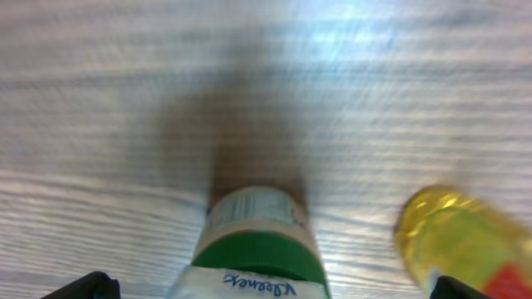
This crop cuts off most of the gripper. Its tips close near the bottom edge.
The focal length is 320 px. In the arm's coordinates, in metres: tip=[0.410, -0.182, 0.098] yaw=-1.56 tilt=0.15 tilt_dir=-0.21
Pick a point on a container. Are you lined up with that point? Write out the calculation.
Container: pixel (253, 266)
Going straight down, the gripper lands at: (264, 233)
Gap right in the image ≈ -0.004 m
Gap up in the image ≈ -0.005 m
Image right, in the arm's axes = (cos(yaw), sin(yaw)) = (cos(-1.56), sin(-1.56)) = (0.011, -1.000)
Image up, in the arm's axes = (-sin(yaw), cos(yaw)) = (1.000, 0.011)
Move = gap right × image right + gap up × image up = -0.004 × (0.011, -1.000) + (-0.005) × (1.000, 0.011) = (-0.005, 0.004) m
Goal = tip + move = (0.410, -0.182) + (-0.005, 0.004) = (0.405, -0.178) m
Distance to move = √((-0.005)² + 0.004²) = 0.006 m
Lined up (within 0.02 m)? 0.006 < 0.02, so yes
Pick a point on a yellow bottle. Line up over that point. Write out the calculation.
Yellow bottle: pixel (482, 261)
Going straight down, the gripper lands at: (264, 233)
Gap right in the image ≈ 0.096 m
Gap up in the image ≈ -0.016 m
Image right, in the arm's axes = (cos(yaw), sin(yaw)) = (cos(-1.56), sin(-1.56)) = (0.011, -1.000)
Image up, in the arm's axes = (-sin(yaw), cos(yaw)) = (1.000, 0.011)
Move = gap right × image right + gap up × image up = 0.096 × (0.011, -1.000) + (-0.016) × (1.000, 0.011) = (-0.015, -0.096) m
Goal = tip + move = (0.410, -0.182) + (-0.015, -0.096) = (0.395, -0.278) m
Distance to move = √((-0.015)² + (-0.096)²) = 0.097 m
Lined up already (within 0.02 m)? 0.097 ≥ 0.02, so no
